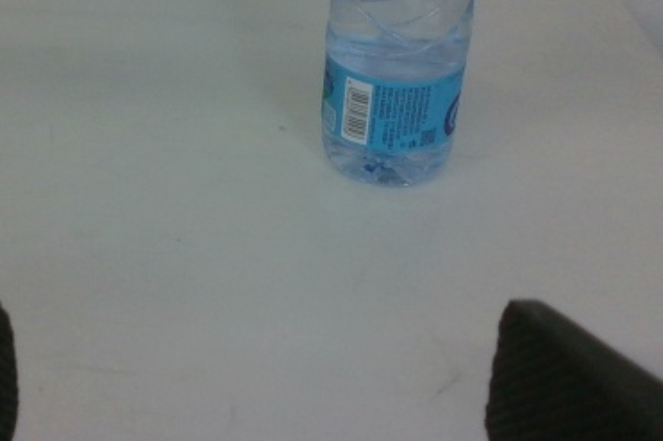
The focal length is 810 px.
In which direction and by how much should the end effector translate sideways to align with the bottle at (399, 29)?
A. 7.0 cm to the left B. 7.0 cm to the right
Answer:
B
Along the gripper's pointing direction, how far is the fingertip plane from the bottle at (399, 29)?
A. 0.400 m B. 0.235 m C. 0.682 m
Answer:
B
